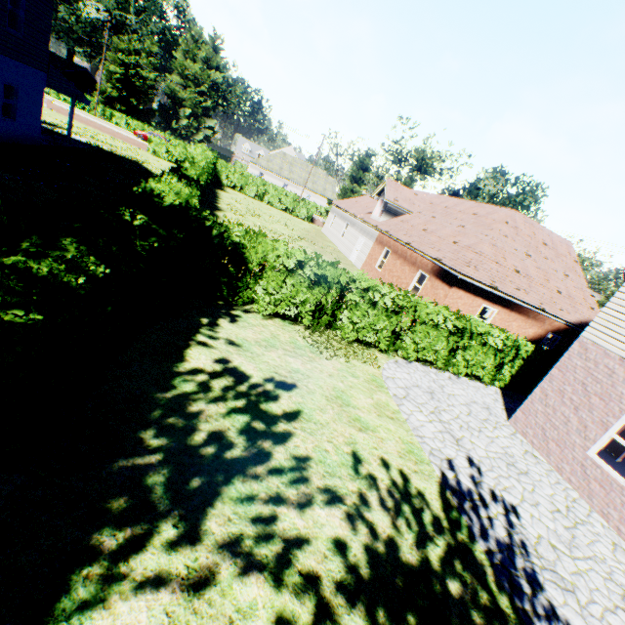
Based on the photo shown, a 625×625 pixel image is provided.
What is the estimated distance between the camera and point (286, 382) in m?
7.17

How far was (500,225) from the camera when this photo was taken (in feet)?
58.1

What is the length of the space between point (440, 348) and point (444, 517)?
21.5ft

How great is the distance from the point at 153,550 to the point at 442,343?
1030 centimetres

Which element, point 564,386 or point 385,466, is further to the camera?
point 564,386

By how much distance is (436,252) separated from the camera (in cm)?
1677

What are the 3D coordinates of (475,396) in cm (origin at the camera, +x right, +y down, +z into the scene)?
(584, 303, 1123)

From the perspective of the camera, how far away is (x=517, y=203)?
104ft

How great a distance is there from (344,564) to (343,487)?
117 cm

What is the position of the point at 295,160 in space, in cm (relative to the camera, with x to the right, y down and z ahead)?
(-350, -3113, 6406)

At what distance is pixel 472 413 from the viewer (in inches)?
389

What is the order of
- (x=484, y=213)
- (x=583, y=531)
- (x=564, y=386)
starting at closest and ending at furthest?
(x=583, y=531)
(x=564, y=386)
(x=484, y=213)

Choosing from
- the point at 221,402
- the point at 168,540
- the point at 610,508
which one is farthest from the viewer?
the point at 610,508

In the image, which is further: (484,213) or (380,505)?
(484,213)

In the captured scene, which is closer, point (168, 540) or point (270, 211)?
point (168, 540)

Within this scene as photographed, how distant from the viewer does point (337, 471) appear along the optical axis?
17.9 feet

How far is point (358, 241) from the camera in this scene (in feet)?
87.5

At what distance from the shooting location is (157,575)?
126 inches

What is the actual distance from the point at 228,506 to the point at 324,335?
21.9 ft

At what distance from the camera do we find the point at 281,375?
7.33m

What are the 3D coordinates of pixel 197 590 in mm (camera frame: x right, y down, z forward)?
(-1191, 2884, 3244)

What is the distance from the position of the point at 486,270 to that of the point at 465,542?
1288cm

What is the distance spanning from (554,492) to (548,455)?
1.59 metres
